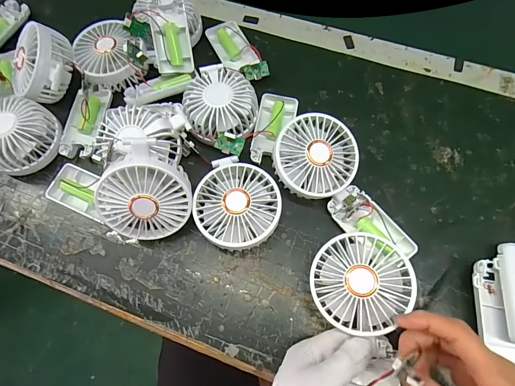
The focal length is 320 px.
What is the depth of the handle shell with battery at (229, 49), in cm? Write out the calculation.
Edge pixels: (218, 24), (244, 66)
Physical span ≈ 6.5 cm
Span in pixels = √((244 − 218)² + (66 − 24)²) = 49 px
Depth = focal length × physical span ÷ span in pixels = 320 × 6.5 ÷ 49 = 42.4 cm
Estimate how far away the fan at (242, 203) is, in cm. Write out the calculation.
Edge pixels: (236, 156), (236, 250)
Physical span ≈ 9.8 cm
Span in pixels = 250 − 156 = 94 px
Depth = focal length × physical span ÷ span in pixels = 320 × 9.8 ÷ 94 = 33.4 cm
